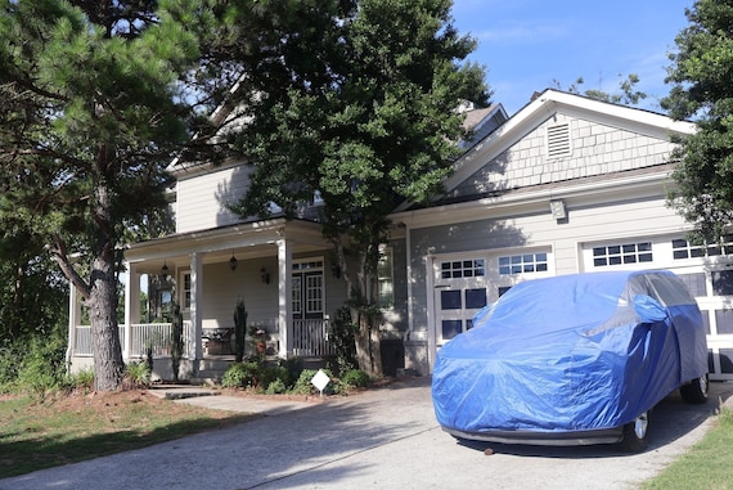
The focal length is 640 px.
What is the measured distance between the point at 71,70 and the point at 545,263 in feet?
30.3

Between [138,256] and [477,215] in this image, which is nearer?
[477,215]

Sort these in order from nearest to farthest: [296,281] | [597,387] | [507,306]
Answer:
[597,387] < [507,306] < [296,281]

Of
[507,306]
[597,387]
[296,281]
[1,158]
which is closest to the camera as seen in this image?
[597,387]

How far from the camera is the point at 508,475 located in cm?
610

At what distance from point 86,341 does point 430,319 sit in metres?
10.5

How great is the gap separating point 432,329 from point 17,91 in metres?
9.17

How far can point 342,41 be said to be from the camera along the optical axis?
13.2 meters

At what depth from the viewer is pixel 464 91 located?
42.0ft

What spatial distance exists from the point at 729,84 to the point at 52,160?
12688 millimetres

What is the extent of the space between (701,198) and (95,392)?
438 inches

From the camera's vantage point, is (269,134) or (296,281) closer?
(269,134)

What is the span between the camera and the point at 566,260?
41.6ft

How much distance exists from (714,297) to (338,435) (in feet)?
23.5

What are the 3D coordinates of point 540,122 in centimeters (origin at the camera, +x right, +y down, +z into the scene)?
(366, -257, 1364)

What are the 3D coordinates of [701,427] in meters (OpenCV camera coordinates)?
(3.96, 2.16, 7.67)

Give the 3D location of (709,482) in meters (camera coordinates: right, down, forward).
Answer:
(2.85, 1.98, 5.41)

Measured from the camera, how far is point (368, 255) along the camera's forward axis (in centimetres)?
1393

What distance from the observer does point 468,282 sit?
13956 mm

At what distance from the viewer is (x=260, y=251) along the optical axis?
58.5 feet

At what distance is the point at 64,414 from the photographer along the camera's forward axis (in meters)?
11.1

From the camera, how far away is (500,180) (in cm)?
1397

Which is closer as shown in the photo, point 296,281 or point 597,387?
point 597,387
